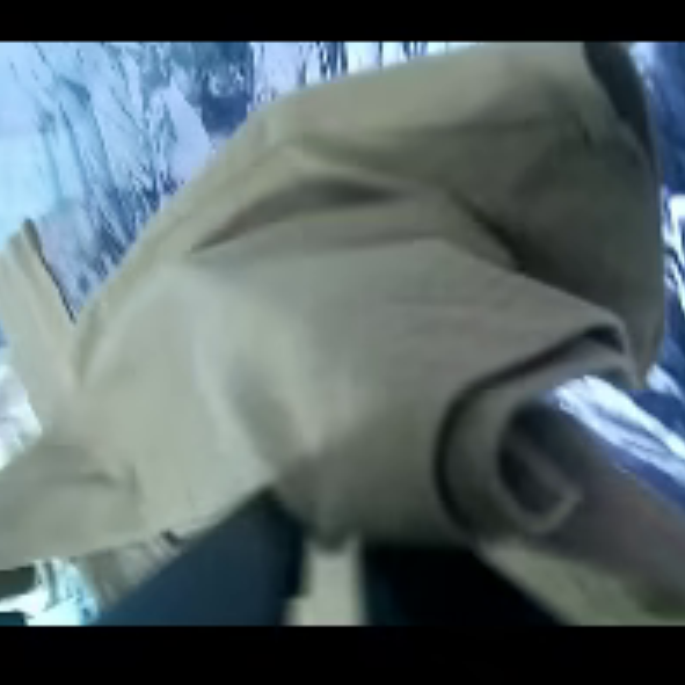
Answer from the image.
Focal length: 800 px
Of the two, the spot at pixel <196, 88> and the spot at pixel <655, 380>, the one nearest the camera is the spot at pixel <655, 380>.
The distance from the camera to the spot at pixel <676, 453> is 0.202m.
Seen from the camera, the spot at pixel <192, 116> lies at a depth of 0.335m.
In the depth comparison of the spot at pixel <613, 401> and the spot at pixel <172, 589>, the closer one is the spot at pixel <172, 589>.
